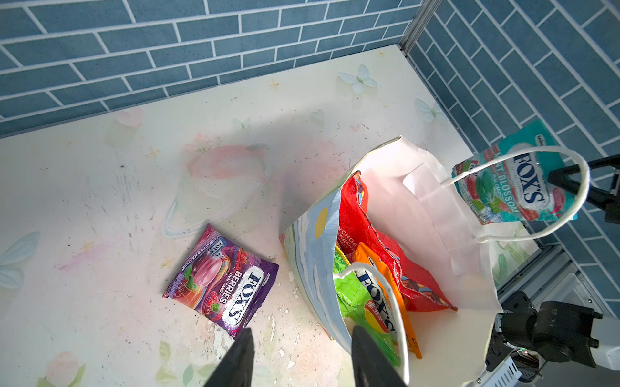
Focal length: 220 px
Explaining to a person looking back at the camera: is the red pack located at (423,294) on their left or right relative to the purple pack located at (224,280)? left
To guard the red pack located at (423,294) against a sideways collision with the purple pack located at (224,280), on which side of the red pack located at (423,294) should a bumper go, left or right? left
